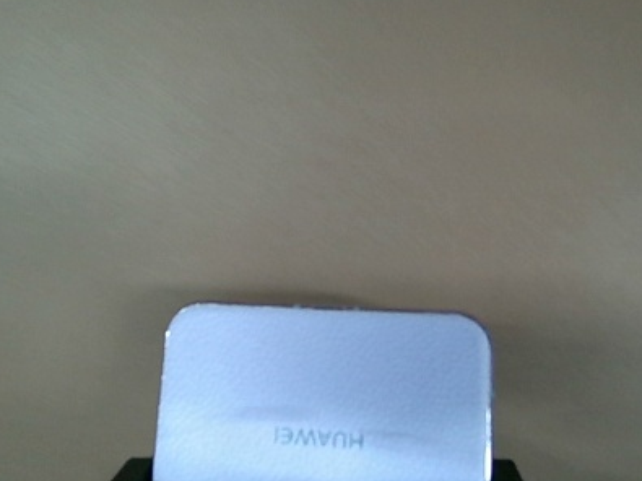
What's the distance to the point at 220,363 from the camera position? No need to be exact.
6 in
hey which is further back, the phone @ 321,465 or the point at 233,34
the point at 233,34
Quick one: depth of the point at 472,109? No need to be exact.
7 in
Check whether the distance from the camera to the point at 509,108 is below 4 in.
nope
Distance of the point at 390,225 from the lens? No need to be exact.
7 in
